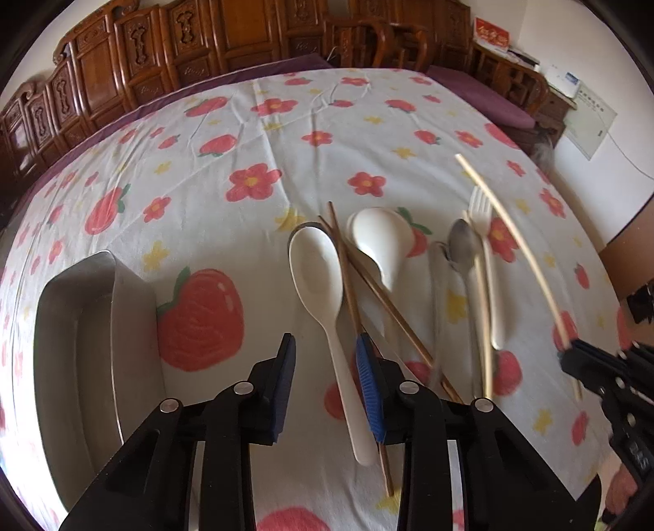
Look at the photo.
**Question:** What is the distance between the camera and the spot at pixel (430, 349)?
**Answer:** Roughly 15.4 centimeters

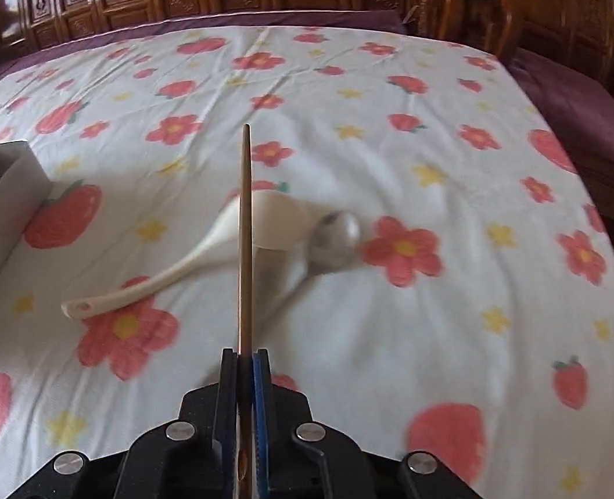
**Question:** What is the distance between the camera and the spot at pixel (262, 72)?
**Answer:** Roughly 40.1 centimeters

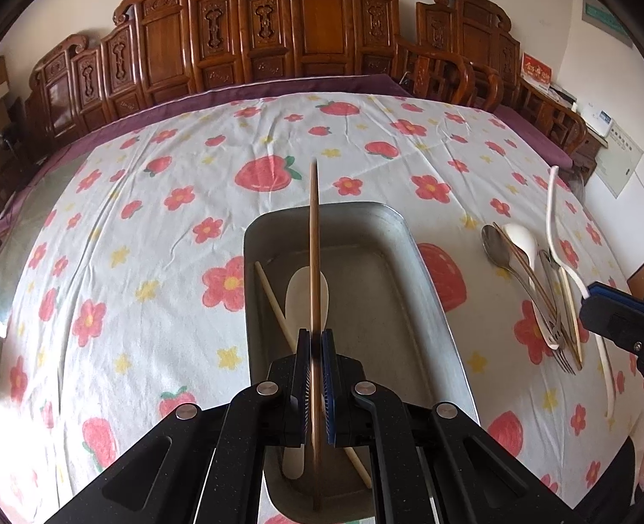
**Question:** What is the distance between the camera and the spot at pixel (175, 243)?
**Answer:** Roughly 24.5 centimeters

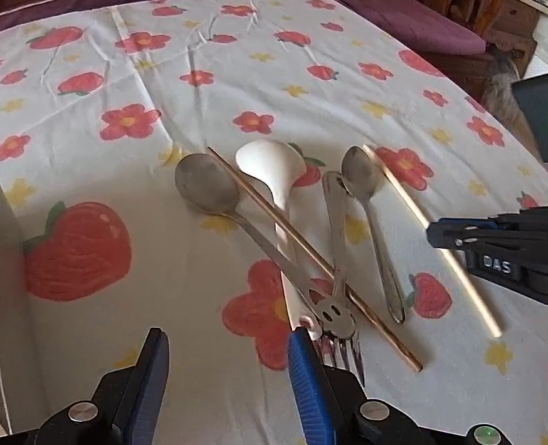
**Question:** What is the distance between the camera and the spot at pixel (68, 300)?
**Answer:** Roughly 19.9 centimeters

